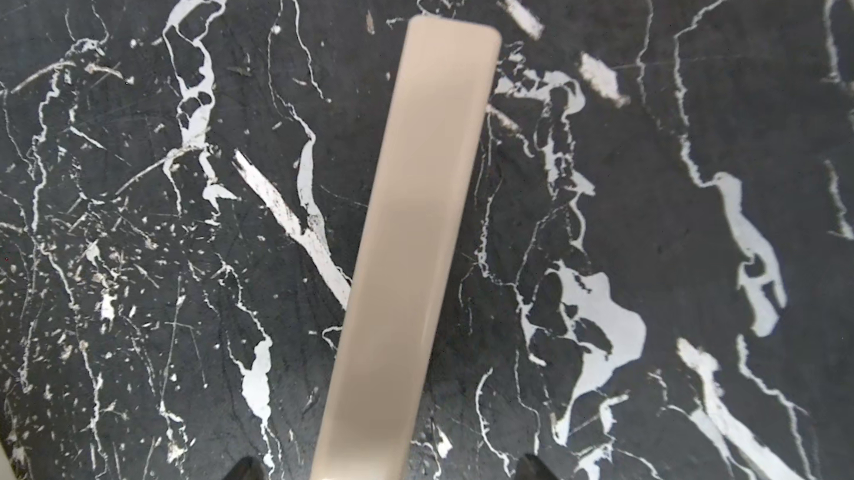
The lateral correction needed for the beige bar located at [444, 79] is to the right.
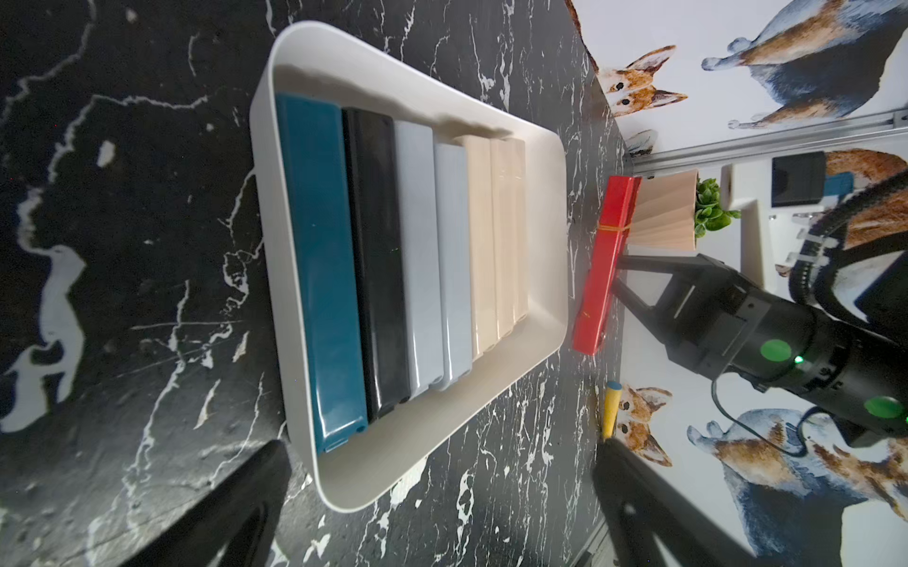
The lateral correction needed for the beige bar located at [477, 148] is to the right.
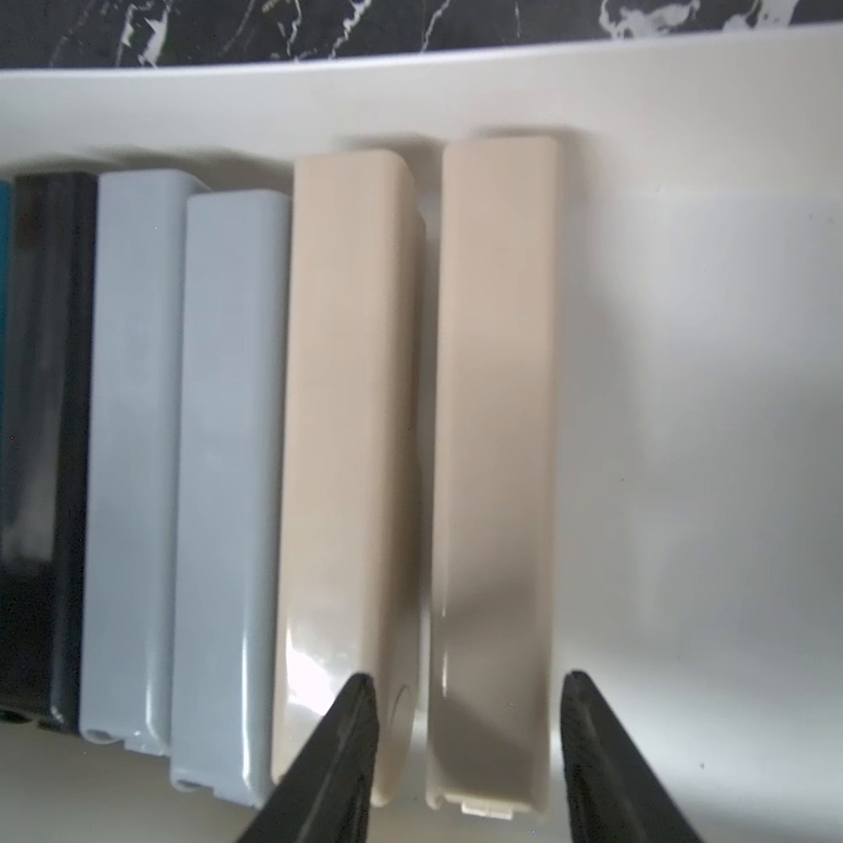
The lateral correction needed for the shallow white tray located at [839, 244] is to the right.
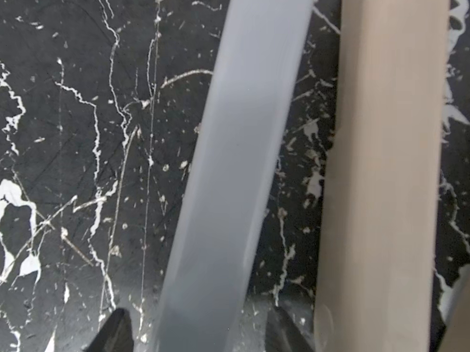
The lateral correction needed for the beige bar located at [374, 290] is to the right.
